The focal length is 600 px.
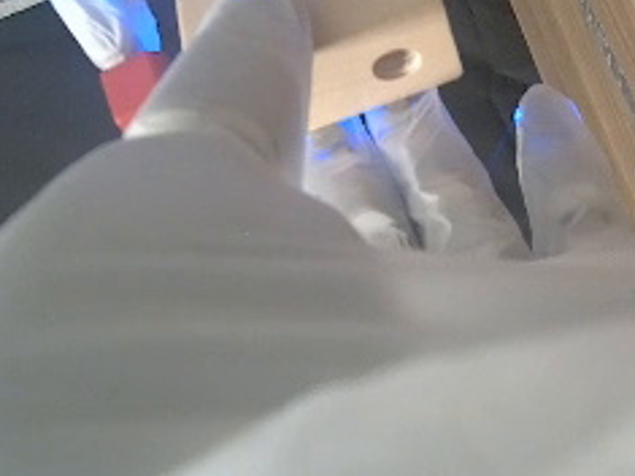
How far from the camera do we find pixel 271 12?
11.7 centimetres

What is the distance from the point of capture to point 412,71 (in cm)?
14.3

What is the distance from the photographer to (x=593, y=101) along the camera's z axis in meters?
0.444

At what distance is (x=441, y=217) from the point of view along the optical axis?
151 mm

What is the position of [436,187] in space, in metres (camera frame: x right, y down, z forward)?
(0.031, -0.012, 0.153)

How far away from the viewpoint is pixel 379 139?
0.524ft

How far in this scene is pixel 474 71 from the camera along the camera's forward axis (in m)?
0.689

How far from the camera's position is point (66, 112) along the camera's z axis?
3.047 feet

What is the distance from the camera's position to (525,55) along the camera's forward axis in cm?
66.1

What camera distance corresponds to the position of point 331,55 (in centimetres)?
13.9
